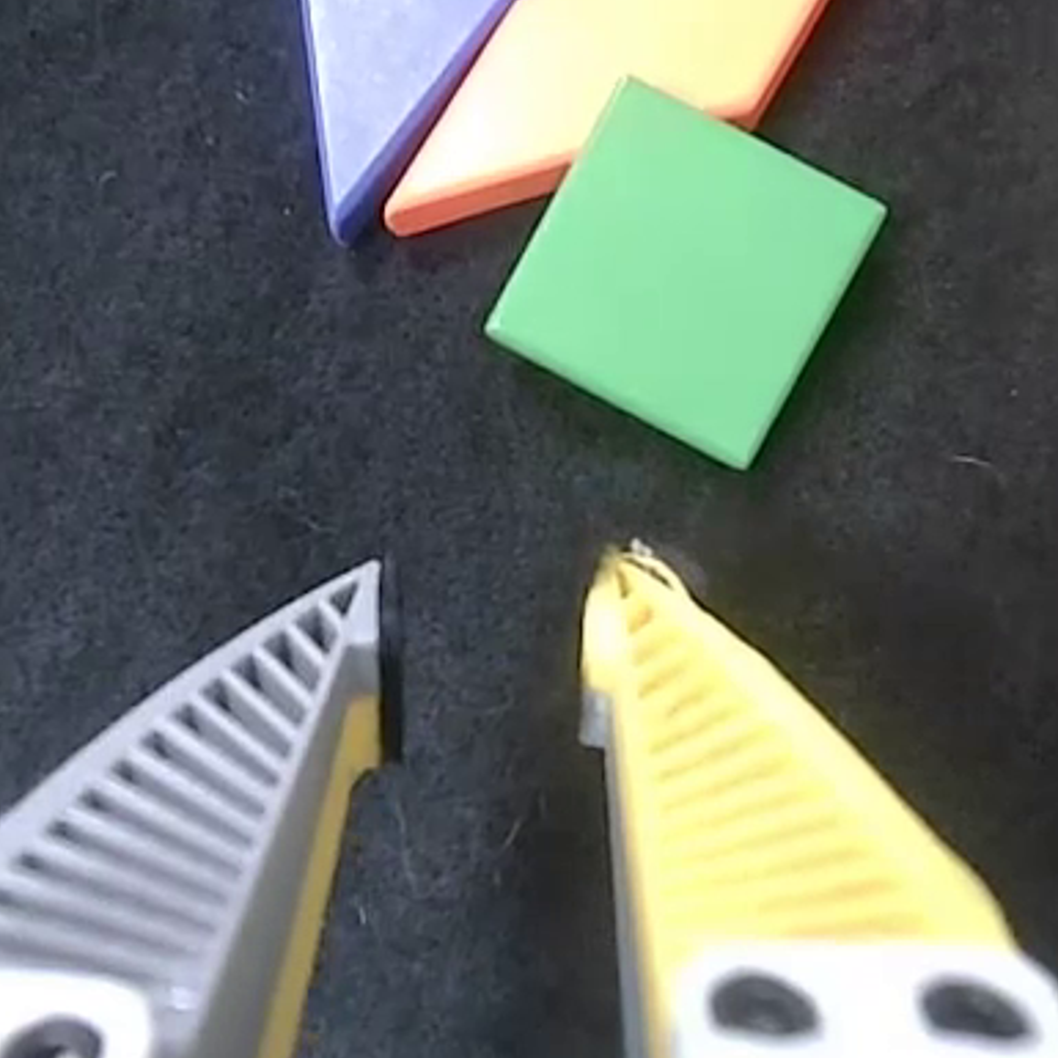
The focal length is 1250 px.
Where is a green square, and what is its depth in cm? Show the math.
Pixel: (693, 254)
Opposite edges: (552, 199), (816, 342)
Apparent size = sqrt((816 - 552)^2 + (342 - 199)^2) = 300 px
Real size: about 3.5 cm
Depth = focal length * real size / apparent size = 1250 * 3.5 / 300 = 14.6 cm
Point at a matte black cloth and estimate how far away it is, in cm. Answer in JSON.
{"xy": [9, 388], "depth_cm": 16.6}
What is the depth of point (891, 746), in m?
0.14
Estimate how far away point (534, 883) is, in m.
0.14
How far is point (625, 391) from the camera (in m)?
0.14
